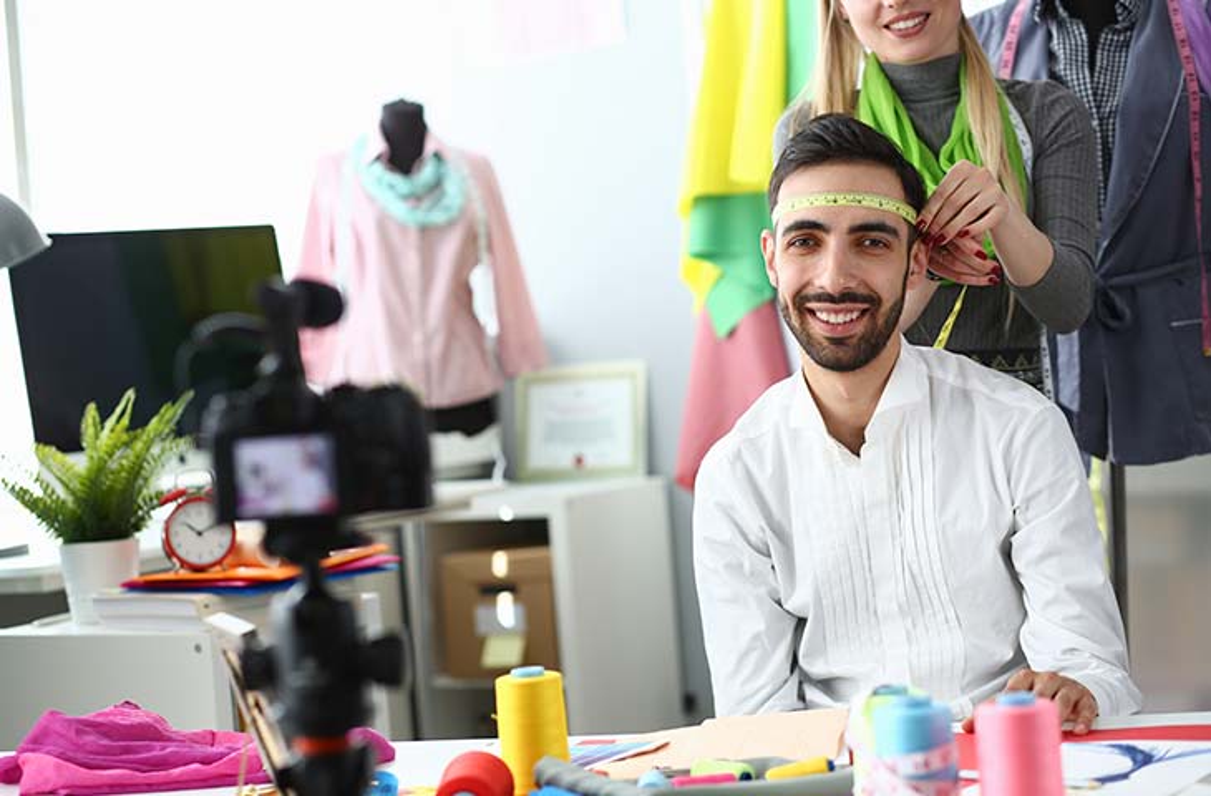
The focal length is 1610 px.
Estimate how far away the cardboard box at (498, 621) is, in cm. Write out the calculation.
Edge pixels: (488, 549), (488, 679)
Actual size ≈ 30.5 cm
Size in pixels = 679 - 549 = 130 px
Depth = focal length * actual size / size in pixels = 1610 * 30.5 / 130 = 377.7 cm
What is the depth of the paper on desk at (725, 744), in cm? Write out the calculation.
Edge pixels: (601, 766), (844, 741)
Actual size ≈ 22.6 cm
Size in pixels = sqrt((844 - 601)^2 + (766 - 741)^2) = 244 px
Depth = focal length * actual size / size in pixels = 1610 * 22.6 / 244 = 149.1 cm
